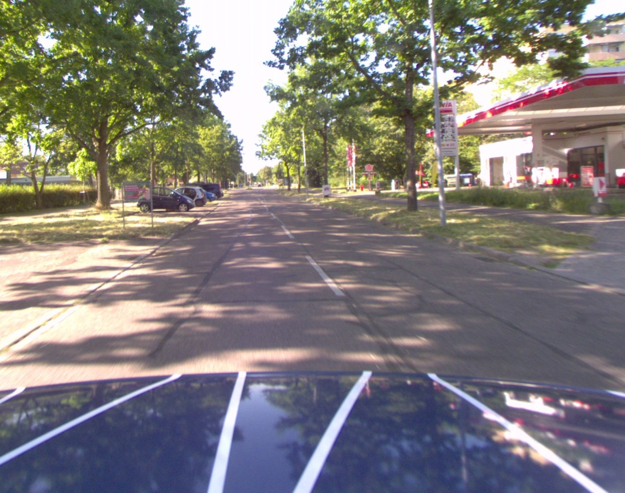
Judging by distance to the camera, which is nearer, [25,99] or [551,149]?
[25,99]

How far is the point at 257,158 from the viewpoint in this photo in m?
64.9

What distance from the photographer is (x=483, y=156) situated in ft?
140

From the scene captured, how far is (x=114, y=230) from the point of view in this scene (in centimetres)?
1233

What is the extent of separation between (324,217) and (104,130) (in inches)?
601

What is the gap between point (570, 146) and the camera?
3402cm

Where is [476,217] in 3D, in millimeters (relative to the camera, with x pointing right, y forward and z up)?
(5617, 14540, 1137)

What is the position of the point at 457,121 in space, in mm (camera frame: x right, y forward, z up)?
(8661, 24040, 7846)

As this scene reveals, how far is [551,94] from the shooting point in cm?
1800

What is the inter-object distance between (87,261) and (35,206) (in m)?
24.2

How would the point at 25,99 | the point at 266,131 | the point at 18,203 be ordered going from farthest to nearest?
the point at 266,131 > the point at 18,203 > the point at 25,99

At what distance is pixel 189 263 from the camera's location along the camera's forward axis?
8058 mm

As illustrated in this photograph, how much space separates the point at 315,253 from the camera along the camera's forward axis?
8.88 m

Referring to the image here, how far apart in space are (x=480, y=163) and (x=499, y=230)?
124ft

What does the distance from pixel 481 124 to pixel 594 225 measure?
17648mm

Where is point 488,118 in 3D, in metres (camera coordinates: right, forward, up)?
(10.83, 25.01, 8.25)

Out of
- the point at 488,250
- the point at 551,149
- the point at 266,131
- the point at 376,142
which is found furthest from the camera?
the point at 266,131

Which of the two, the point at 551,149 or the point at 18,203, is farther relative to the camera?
the point at 551,149

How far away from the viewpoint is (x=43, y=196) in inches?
1009

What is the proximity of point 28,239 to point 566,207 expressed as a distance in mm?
18541

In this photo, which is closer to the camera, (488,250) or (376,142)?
(488,250)

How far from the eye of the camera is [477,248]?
932cm

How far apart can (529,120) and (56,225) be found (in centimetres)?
2947
